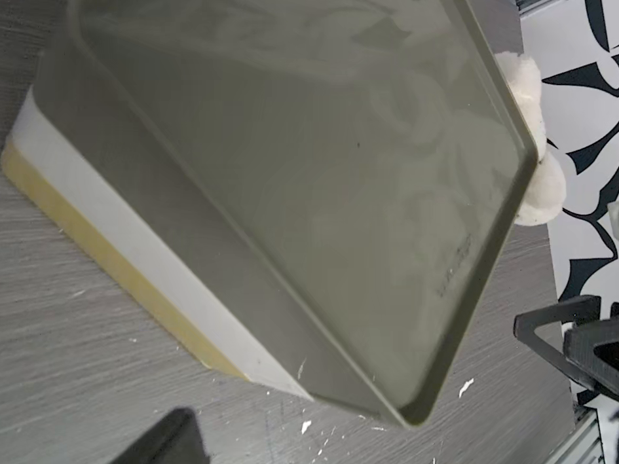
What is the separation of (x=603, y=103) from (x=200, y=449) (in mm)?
830

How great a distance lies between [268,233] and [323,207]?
28 millimetres

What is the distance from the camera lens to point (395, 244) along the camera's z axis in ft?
0.676

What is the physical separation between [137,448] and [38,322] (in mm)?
263

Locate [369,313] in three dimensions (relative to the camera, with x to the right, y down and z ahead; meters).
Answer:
(0.028, 0.033, 0.193)

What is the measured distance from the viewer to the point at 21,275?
1.033 feet

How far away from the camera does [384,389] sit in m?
0.194

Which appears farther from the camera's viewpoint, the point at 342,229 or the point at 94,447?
the point at 94,447

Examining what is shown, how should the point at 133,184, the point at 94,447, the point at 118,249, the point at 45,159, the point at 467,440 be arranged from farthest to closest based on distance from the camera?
1. the point at 467,440
2. the point at 94,447
3. the point at 118,249
4. the point at 45,159
5. the point at 133,184

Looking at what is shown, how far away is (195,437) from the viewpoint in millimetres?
109

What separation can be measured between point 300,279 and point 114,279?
20.8 cm

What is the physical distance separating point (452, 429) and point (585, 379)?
11.82 inches

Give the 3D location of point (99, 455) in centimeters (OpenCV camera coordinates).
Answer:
(-12.8, 13.2, 33.2)

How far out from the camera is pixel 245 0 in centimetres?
16.5

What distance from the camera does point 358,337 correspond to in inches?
7.39

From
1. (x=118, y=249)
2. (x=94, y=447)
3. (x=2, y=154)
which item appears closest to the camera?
(x=118, y=249)

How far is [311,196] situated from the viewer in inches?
7.06

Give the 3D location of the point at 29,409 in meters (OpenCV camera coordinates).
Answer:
(-0.160, 0.096, 0.314)

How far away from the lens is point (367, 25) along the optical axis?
0.204 meters

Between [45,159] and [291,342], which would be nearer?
[291,342]

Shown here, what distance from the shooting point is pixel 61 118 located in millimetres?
182

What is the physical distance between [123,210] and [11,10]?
0.636 ft

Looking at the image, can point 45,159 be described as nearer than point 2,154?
Yes
